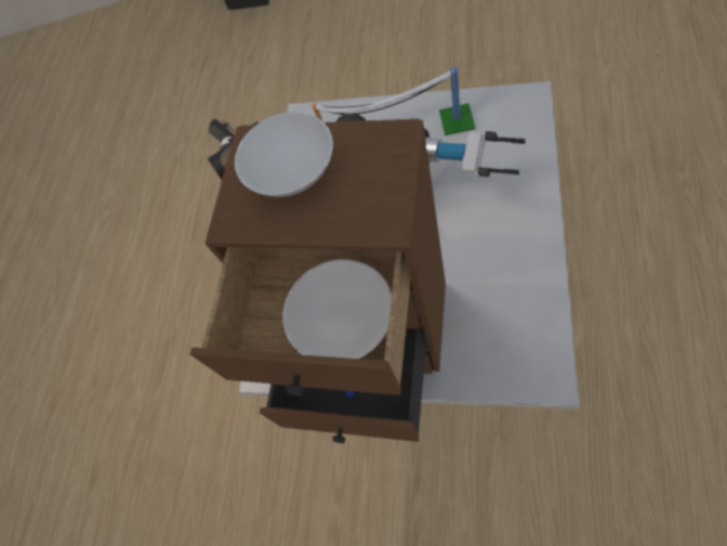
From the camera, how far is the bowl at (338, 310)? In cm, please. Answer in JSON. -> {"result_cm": 97}
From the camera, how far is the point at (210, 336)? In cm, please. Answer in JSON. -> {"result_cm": 88}
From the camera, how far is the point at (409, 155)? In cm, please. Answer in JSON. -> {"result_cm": 90}
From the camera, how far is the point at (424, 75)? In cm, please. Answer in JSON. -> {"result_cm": 279}
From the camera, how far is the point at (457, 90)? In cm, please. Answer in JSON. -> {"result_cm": 159}
